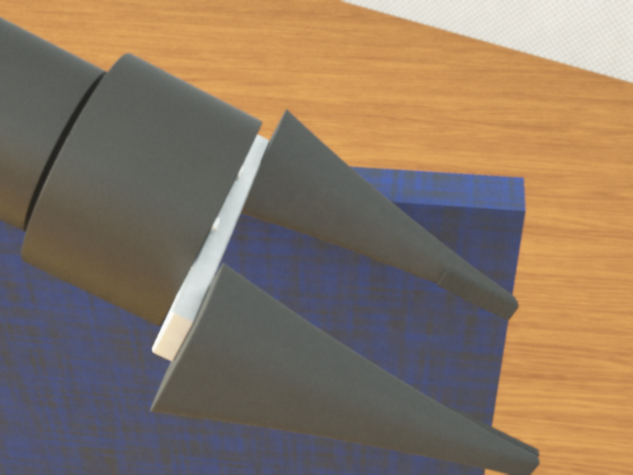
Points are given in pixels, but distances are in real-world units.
spatial distance pixel (18, 123) to pixel (86, 370) ... 198 mm
more distant: pixel (375, 160) or pixel (86, 370) ... Pixel (375, 160)
pixel (336, 304) camera range ... 372 mm
